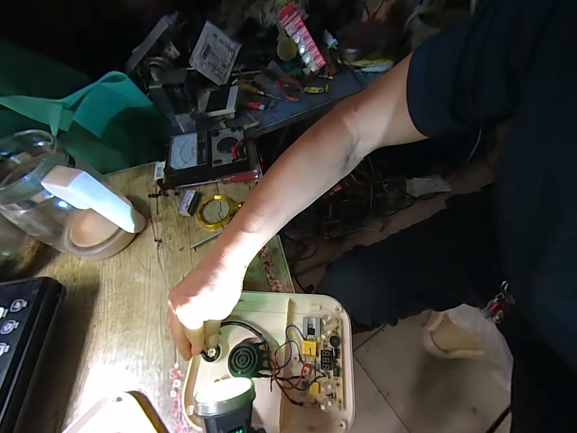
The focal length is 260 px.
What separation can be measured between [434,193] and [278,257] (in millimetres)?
885

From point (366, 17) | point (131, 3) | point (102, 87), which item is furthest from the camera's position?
point (366, 17)

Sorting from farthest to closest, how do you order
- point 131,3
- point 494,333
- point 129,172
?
point 131,3 > point 129,172 > point 494,333

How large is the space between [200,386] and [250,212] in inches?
9.74

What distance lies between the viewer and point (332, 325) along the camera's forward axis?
363mm

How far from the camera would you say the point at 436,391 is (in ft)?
2.280

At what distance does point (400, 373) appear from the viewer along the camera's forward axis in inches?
28.54

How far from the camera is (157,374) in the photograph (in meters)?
0.360

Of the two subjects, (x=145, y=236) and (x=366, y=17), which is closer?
(x=145, y=236)

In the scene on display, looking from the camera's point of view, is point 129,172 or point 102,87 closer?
point 102,87

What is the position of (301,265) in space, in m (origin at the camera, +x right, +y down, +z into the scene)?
(0.046, 0.176, 0.919)

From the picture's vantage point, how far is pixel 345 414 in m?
0.317

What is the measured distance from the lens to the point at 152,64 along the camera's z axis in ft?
2.268

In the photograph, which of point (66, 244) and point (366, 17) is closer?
point (66, 244)

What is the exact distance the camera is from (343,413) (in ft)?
1.042

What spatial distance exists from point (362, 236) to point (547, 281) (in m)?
0.707

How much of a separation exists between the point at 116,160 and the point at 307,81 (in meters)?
0.529

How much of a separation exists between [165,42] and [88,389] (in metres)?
0.824

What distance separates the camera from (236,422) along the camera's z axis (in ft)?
0.752

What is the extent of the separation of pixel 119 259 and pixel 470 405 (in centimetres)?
90.8

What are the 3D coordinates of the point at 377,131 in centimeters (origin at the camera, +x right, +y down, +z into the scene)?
(10.6, -10.2, 30.8)

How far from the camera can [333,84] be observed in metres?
0.723

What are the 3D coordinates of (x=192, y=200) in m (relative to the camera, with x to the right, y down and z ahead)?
(-0.185, -0.032, 0.495)
